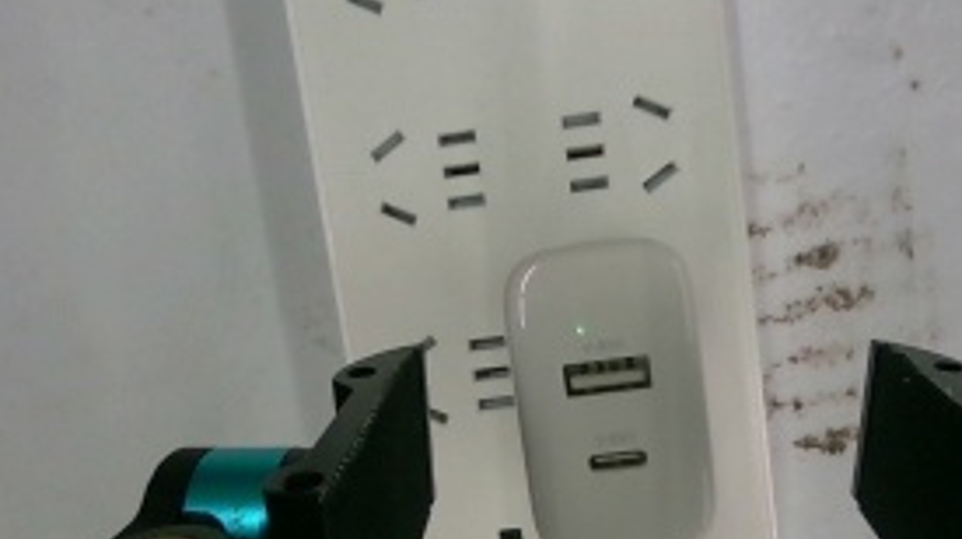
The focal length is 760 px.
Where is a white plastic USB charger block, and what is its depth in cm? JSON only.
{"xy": [599, 309], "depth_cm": 15.5}
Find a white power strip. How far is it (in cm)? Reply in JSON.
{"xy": [512, 57], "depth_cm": 15.1}
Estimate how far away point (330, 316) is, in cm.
18.9
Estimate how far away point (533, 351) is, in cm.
15.6
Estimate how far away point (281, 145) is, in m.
0.183
